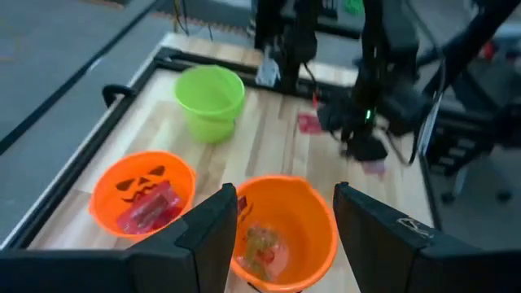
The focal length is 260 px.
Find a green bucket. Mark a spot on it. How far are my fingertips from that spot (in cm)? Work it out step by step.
Where the fingertips would meet: pixel (287, 195), depth ~ 11.0 cm
Green bucket: pixel (208, 90), depth ~ 62.6 cm
Ahead = object depth - fingertip depth = 62.6 - 11.0 = 51.6 cm
Right of the fingertips ~ -13.9 cm
Down from the fingertips ~ -15.7 cm
Distance = sqrt(ahead**2 + right**2 + down**2) = sqrt(51.6**2 + (-13.9)**2 + (-15.7)**2) = 55.7 cm
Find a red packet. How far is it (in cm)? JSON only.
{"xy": [156, 207], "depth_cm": 47.8}
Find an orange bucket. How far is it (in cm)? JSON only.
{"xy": [286, 207], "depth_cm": 44.9}
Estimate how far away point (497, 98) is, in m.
1.268
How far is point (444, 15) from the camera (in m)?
3.257
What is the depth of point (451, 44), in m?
0.556
